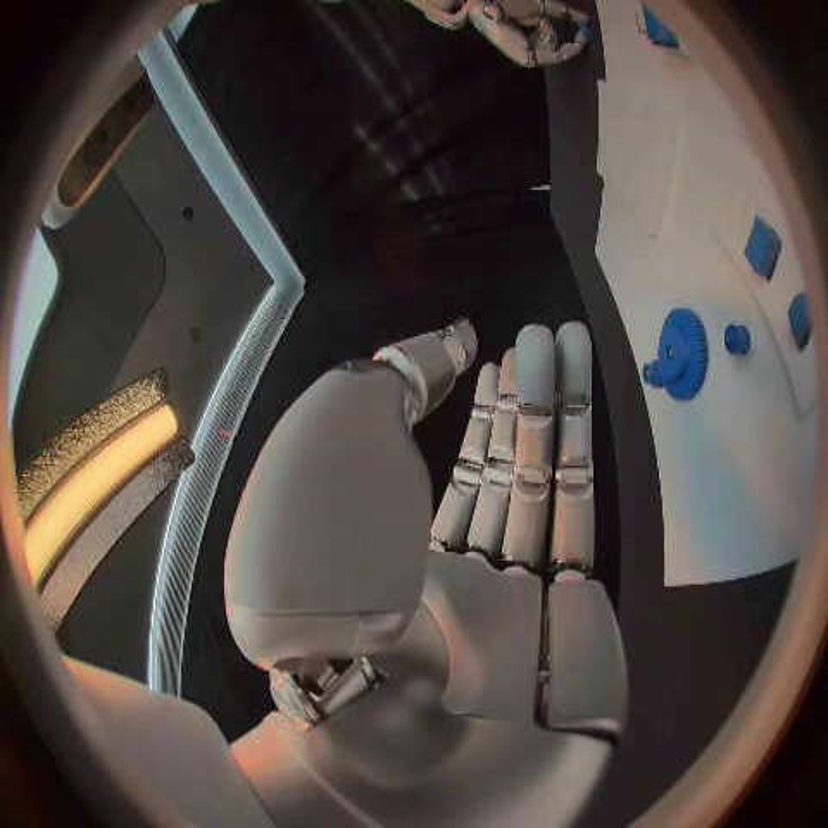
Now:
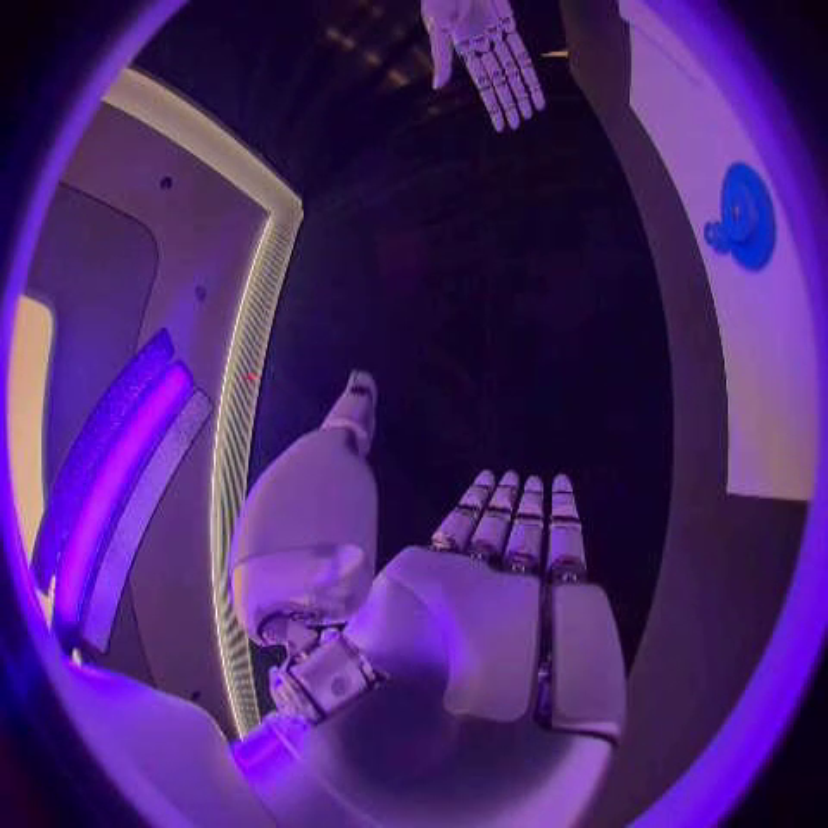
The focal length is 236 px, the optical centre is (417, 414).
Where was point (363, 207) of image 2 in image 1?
[358, 305]
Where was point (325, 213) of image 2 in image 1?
[323, 299]
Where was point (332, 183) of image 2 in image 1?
[333, 273]
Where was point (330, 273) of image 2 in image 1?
[319, 359]
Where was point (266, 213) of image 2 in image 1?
[270, 281]
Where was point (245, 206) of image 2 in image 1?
[253, 267]
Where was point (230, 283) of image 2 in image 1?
[223, 336]
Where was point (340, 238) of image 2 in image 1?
[333, 329]
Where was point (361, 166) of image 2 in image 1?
[362, 265]
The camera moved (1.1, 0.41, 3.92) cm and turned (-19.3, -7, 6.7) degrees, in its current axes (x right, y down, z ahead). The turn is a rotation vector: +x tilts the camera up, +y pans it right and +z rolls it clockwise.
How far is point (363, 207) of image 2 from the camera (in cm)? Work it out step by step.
Match in image 1: (358, 305)
Lens distortion: too large to triangulate
Estimated depth ≈ 92.5 cm
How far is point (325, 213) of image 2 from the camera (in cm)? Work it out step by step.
Match in image 1: (323, 299)
Lens distortion: too large to triangulate
Estimated depth ≈ 112.2 cm
